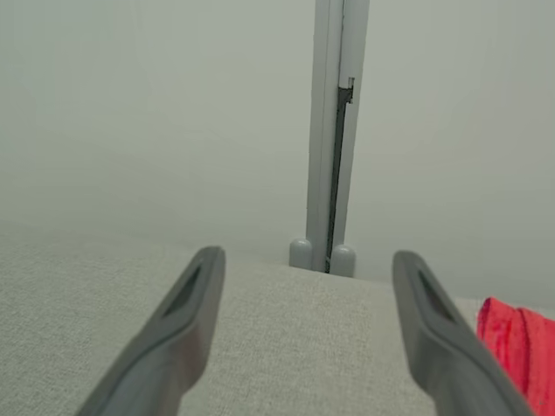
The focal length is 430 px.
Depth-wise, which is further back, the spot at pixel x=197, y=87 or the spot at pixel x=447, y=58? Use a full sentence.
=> Measured from the camera, the farther of the spot at pixel x=197, y=87 and the spot at pixel x=447, y=58 is the spot at pixel x=197, y=87.
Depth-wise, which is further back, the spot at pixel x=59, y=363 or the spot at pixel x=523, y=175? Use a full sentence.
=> Measured from the camera, the farther of the spot at pixel x=59, y=363 and the spot at pixel x=523, y=175 is the spot at pixel x=523, y=175.
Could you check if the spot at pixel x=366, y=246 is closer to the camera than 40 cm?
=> No.
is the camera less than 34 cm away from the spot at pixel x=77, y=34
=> No.
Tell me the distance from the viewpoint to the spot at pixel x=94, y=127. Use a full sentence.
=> From the lens, the spot at pixel x=94, y=127 is about 74.0 cm away.
